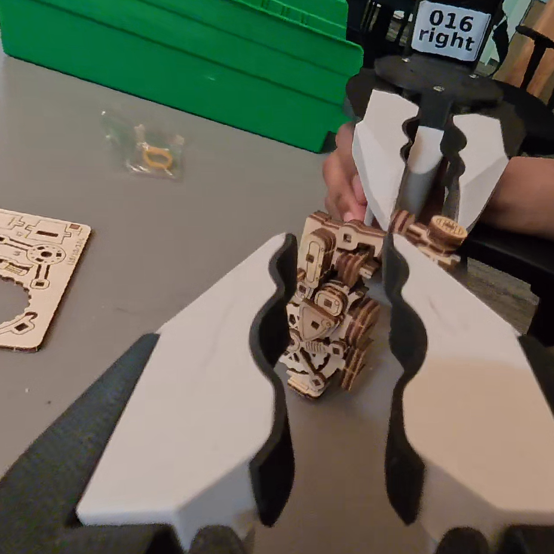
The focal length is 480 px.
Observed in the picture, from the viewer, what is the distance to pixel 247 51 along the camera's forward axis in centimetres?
39.3

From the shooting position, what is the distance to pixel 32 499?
0.070m

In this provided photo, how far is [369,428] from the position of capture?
222mm

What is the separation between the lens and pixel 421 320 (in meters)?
0.095

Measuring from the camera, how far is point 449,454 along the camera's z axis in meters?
0.067

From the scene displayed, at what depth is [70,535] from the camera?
65 mm

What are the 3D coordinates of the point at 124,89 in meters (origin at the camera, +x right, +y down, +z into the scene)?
(-0.121, -0.157, 0.431)

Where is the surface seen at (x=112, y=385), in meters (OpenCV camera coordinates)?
(-0.027, 0.019, 0.087)

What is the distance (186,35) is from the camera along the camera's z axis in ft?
1.285

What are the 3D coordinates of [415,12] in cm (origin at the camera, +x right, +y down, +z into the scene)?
(8.1, -14.9, 26.3)

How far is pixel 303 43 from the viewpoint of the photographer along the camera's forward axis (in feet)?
1.253

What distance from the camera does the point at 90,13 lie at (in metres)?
0.391
